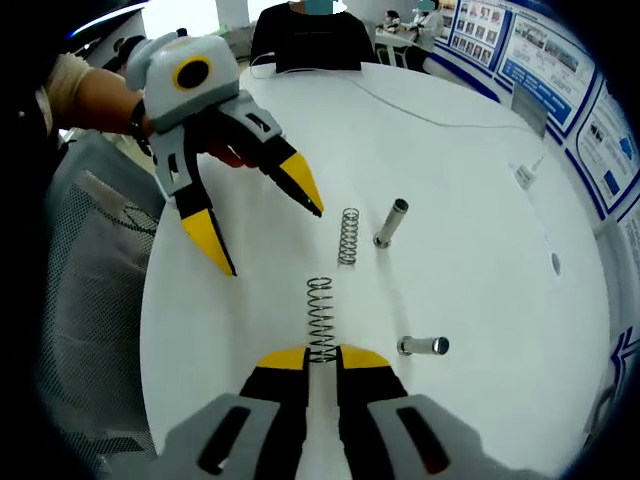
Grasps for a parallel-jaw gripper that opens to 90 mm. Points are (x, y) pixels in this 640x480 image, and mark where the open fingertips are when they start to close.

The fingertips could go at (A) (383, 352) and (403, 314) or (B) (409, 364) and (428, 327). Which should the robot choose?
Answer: B

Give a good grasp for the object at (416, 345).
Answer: [[401, 321], [437, 368]]

